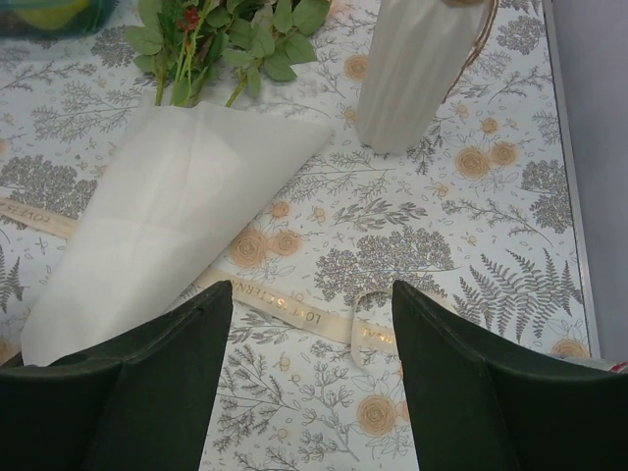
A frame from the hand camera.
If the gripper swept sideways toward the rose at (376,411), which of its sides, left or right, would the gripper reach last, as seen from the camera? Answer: Right
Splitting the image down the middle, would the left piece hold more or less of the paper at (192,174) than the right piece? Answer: More
